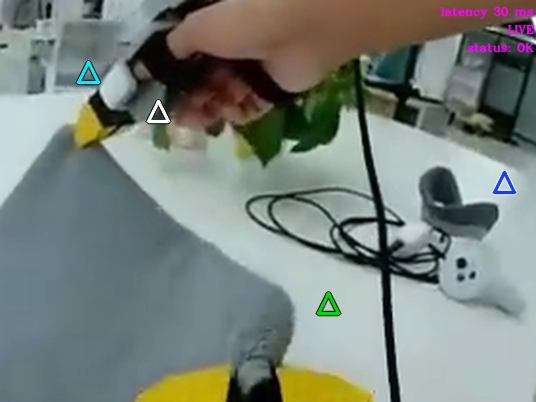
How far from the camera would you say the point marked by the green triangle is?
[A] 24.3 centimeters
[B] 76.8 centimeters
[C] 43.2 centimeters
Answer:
C
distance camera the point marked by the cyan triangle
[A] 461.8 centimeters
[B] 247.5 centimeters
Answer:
B
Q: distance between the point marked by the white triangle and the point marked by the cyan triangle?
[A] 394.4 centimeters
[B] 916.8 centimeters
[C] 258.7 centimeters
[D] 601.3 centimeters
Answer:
C
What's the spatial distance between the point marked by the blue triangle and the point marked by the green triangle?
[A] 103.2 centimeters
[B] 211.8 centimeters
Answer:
A
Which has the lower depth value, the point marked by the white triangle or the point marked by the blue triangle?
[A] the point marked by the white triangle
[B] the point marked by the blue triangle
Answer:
A
